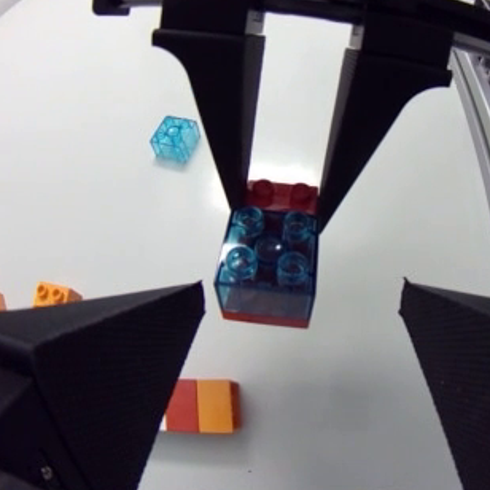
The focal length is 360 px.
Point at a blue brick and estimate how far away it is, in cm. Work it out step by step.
Pixel: (177, 136)
Opposite edges: (169, 160), (181, 118)
Apparent size = √((181 - 169)² + (160 - 118)²) = 44 px
True size ≈ 3.6 cm
Distance = focal length · true size / apparent size = 360 · 3.6 / 44 = 29.5 cm
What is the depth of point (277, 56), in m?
0.37
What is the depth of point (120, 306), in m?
0.07
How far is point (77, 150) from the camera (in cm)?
30.2
